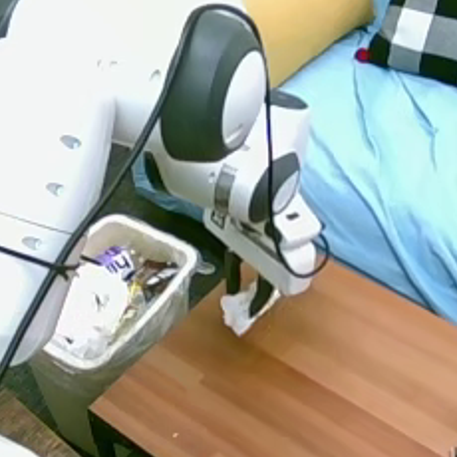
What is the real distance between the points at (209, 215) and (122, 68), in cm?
63.7
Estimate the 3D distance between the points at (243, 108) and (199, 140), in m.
0.036
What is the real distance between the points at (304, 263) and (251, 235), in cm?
9.5
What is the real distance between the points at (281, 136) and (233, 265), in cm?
27.5
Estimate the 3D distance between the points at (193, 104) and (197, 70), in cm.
2.1
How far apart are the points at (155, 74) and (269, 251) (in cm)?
57.3
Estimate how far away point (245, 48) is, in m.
0.505
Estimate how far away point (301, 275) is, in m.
1.032
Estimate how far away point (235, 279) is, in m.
1.164
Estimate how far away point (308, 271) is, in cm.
103.9
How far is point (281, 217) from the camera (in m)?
1.010
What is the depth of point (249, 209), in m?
0.905
